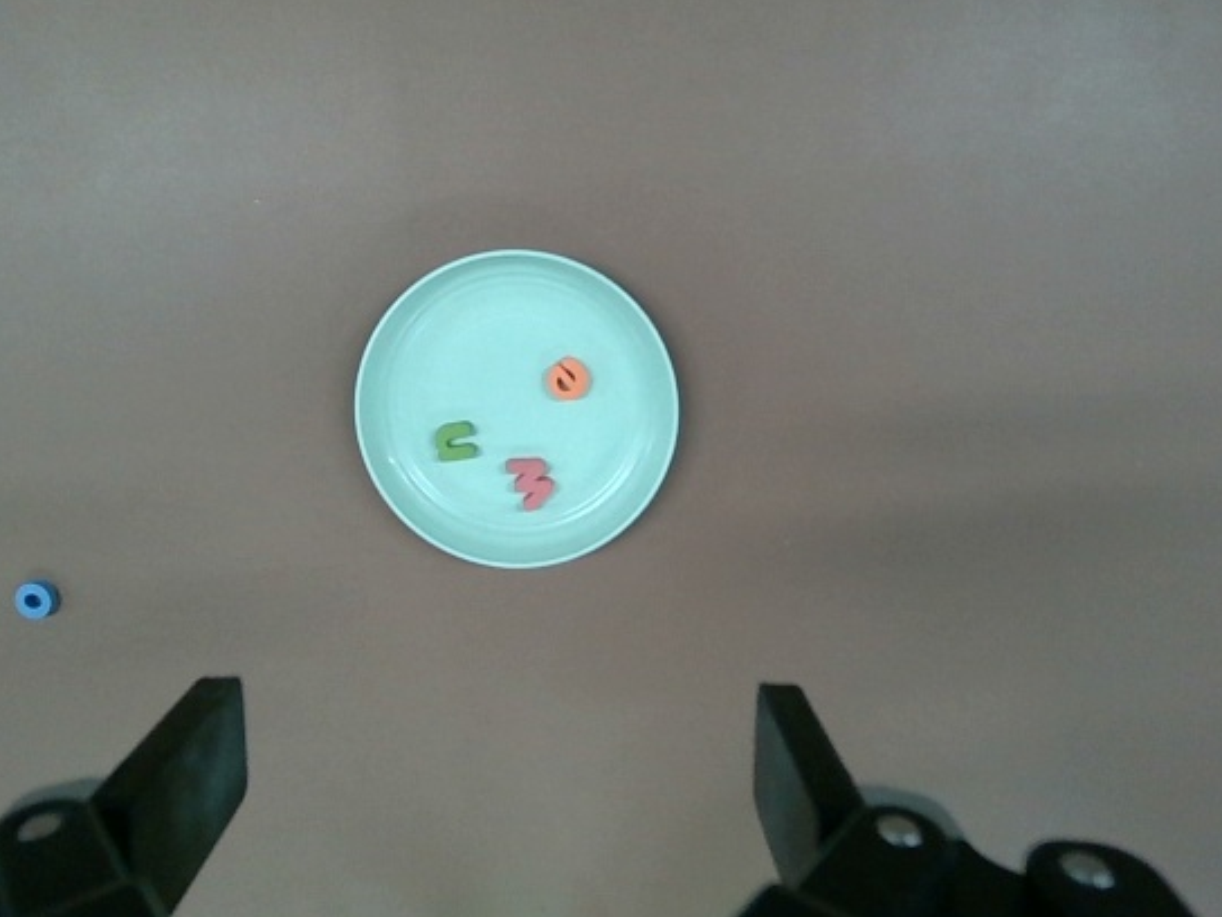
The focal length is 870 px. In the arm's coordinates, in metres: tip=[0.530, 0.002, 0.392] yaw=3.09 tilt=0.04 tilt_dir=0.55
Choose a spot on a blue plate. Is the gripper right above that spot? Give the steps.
Blue plate: at (461, 358)
Spot straight below the gripper: (562, 393)
Gap right in the picture ≈ -0.064 m
Gap up in the picture ≈ 0.023 m
Picture right, in the arm's axes = (cos(yaw), sin(yaw)) = (cos(3.09), sin(3.09)) = (-0.999, 0.052)
Picture up, in the arm's axes = (-sin(yaw), cos(yaw)) = (-0.052, -0.999)
Move = gap right · picture right + gap up · picture up = -0.064 · (-0.999, 0.052) + 0.023 · (-0.052, -0.999) = (0.063, -0.026) m
Target = tip + move = (0.530, 0.002) + (0.063, -0.026) = (0.593, -0.024) m
Length of the move = √(0.063² + (-0.026)²) = 0.068 m
Lined up (within 0.02 m)? 0.068 ≥ 0.02, so no
